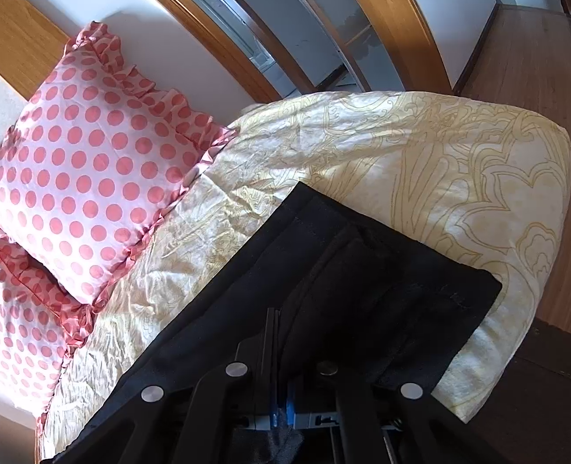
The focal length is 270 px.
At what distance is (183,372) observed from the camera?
17.0cm

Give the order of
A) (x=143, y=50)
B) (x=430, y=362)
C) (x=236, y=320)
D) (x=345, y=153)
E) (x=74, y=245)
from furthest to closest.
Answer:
(x=143, y=50) > (x=74, y=245) > (x=345, y=153) > (x=236, y=320) > (x=430, y=362)

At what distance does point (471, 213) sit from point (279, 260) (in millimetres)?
132

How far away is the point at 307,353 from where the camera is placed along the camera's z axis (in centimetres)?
9.0

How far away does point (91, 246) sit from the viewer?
1.231 feet

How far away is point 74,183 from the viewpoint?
1.106 ft

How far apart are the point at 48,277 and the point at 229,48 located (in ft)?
2.297

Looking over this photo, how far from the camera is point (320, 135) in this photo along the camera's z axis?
27.6 cm

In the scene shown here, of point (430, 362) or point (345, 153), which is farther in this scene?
point (345, 153)

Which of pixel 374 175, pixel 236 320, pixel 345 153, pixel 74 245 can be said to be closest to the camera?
pixel 236 320

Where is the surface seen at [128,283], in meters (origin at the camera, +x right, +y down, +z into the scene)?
(-0.250, 0.079, 0.374)

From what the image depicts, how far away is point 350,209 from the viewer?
18.8 cm

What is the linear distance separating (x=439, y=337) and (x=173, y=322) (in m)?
0.207

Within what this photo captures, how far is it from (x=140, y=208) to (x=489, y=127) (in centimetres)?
46.5

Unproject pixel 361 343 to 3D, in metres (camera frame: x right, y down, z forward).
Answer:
(0.036, 0.051, 0.114)

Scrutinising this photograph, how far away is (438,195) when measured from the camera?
6.10 inches

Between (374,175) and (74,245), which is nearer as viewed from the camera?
(374,175)

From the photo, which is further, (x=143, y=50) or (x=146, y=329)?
(x=143, y=50)

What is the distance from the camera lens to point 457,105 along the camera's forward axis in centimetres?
18.1

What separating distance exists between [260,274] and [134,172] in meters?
0.319

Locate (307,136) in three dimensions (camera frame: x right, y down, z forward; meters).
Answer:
(0.024, -0.107, 0.291)

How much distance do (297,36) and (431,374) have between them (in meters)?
2.714

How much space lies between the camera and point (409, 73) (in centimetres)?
126.3
